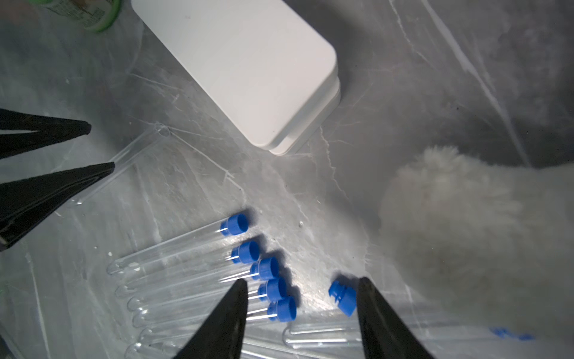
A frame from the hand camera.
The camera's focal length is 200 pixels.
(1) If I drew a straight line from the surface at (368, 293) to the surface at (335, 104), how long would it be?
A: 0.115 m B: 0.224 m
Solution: A
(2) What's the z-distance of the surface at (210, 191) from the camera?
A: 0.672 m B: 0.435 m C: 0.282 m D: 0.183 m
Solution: D
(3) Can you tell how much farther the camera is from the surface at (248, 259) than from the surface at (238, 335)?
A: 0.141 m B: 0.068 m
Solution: B
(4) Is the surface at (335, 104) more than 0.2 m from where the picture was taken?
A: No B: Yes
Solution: A
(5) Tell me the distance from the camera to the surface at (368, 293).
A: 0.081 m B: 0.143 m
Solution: A
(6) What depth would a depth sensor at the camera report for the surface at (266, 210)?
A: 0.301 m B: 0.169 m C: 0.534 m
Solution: B
